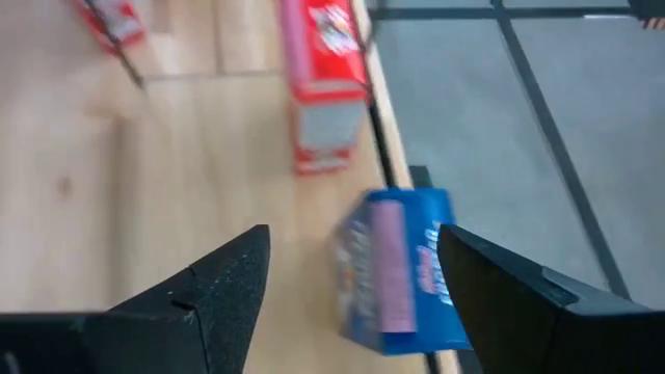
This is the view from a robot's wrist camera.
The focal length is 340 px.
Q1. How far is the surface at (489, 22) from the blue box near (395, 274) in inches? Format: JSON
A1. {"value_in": 71.7}

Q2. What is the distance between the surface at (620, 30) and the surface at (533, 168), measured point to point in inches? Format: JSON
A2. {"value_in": 41.2}

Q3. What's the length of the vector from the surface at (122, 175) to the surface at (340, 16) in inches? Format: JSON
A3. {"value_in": 9.7}

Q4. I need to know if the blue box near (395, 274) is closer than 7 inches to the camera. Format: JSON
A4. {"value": true}

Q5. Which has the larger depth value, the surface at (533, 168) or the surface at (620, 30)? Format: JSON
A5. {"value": "surface at (620, 30)"}

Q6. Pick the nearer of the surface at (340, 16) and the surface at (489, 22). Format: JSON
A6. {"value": "surface at (340, 16)"}

